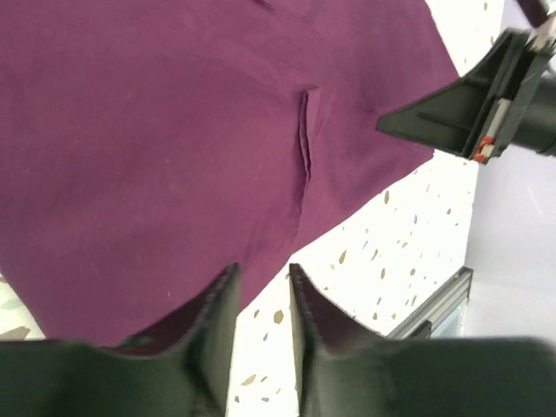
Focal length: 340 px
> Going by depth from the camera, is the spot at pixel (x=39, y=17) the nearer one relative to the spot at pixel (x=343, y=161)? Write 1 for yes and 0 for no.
1
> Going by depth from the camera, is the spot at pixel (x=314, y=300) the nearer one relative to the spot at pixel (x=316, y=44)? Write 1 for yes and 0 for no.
1
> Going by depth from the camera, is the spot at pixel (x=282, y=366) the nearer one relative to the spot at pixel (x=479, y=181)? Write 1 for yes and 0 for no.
1
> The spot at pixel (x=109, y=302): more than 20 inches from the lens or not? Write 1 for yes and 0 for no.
0
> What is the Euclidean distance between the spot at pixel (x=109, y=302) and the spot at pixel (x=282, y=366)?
About 9.1 inches.
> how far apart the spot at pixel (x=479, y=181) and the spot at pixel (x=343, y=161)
About 17.9 inches.
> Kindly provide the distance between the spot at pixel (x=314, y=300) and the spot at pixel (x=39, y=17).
About 7.9 inches.
